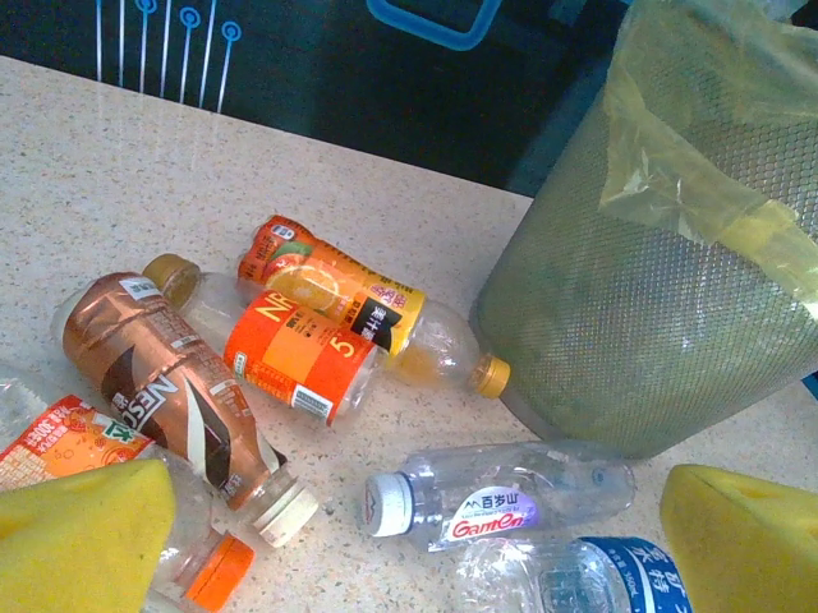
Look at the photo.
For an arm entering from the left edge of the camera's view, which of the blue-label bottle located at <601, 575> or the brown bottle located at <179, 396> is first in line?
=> the brown bottle
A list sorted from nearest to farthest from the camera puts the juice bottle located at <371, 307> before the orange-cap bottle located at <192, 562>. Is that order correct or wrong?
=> wrong
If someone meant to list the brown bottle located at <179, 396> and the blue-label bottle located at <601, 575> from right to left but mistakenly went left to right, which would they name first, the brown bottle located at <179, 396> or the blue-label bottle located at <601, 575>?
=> the brown bottle
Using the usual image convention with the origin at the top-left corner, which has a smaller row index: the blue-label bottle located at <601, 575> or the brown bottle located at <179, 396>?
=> the brown bottle
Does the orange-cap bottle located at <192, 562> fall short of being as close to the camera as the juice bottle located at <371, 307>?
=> no
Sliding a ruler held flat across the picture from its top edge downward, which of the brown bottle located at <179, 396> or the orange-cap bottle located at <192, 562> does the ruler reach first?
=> the brown bottle
